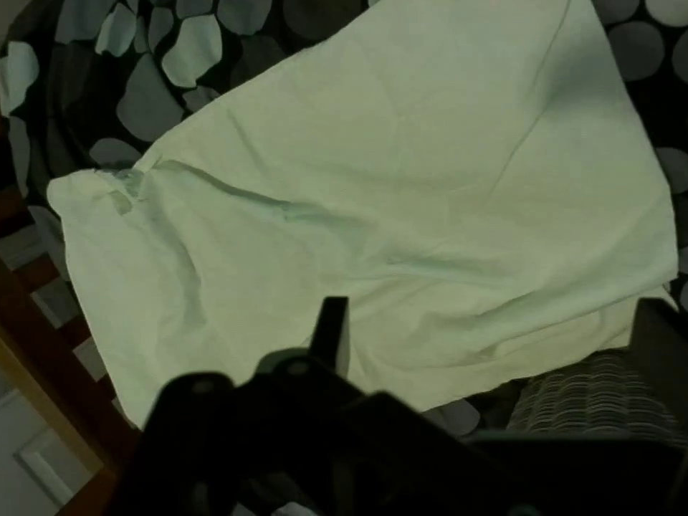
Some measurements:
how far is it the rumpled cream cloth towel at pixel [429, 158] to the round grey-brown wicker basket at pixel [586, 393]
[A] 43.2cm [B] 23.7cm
B
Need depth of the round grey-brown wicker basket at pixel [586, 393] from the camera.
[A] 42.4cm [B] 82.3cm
A
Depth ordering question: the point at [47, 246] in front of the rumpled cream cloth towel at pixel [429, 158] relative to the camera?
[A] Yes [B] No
B
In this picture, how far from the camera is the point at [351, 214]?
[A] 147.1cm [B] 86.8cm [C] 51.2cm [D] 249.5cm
C
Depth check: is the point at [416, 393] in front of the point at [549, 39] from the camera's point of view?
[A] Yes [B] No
B
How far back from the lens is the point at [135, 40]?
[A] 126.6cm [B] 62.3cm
B
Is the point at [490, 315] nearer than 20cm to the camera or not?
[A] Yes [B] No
B
